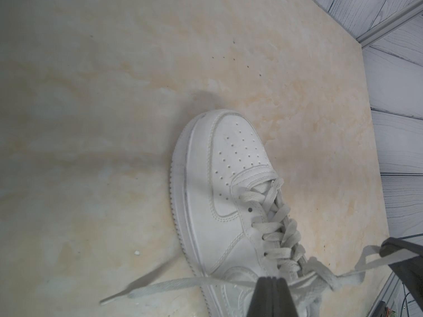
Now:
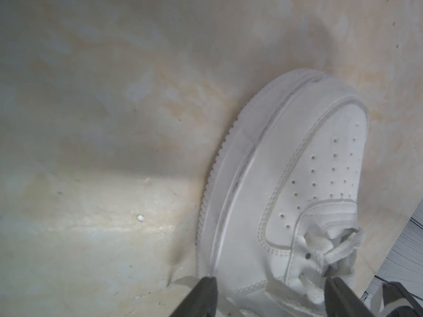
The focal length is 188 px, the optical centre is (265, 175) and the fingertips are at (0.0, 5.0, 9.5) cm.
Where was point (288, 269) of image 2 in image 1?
[242, 225]
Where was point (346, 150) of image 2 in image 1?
[238, 139]
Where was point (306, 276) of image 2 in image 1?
[256, 223]
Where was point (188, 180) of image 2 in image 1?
[159, 214]
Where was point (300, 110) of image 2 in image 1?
[199, 134]
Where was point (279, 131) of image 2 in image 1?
[193, 150]
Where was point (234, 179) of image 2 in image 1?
[183, 192]
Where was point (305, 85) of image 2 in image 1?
[197, 121]
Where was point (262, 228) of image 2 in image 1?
[213, 210]
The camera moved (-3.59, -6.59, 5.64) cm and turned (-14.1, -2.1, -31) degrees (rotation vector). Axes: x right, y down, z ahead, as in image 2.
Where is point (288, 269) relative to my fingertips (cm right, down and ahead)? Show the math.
Same point in image 1: (242, 225)
Lens distortion: small
With the camera's turn undone = (242, 225) rotated by (14.1, 2.1, 31) degrees = (239, 163)
Shift in y = 163 − 269 = -106 px
Pixels from centre = 163 − 175 = -12 px
Depth = (focal length × move down − pixels from centre × move ahead) / shift = (188 × (-6.59) − (-12) × 5.64) / (-106) = (-1238.92 − (-67.68)) / (-106) = -1171.24 / (-106) = 11.0 cm
Right of the camera ≈ 1.3 cm
Down from the camera ≈ 5.1 cm
From the fingertips = (right, down, depth) − fingertips = (1.3, 5.1, 11.0) − (0.0, 5.0, 9.5) = (1.3, 0.1, 1.5) cm
Between the fingers? maybe
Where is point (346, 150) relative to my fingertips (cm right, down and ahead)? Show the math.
Same point in image 1: (238, 139)
Lens distortion: small
With the camera's turn undone = (238, 139) rotated by (14.1, 2.1, 31) degrees = (280, 82)
Shift in y = 82 − 150 = -68 px
Pixels from centre = 82 − 175 = -93 px
Depth = (focal length × move down − pixels from centre × move ahead) / shift = (188 × (-6.59) − (-93) × 5.64) / (-68) = (-1238.92 − (-524.52)) / (-68) = -714.4 / (-68) = 10.5 cm
Right of the camera = (x − centre x) × depth / focal length = (346 − 265) × 10.5 / 188 = 4.5 cm
Down from the camera = (y − centre y) × depth / focal length = (150 − 175) × 10.5 / 188 = -1.4 cm
From the fingertips = (right, down, depth) − fingertips = (4.5, -1.4, 10.5) − (0.0, 5.0, 9.5) = (4.5, -6.4, 1.0) cm
Between the fingers? no
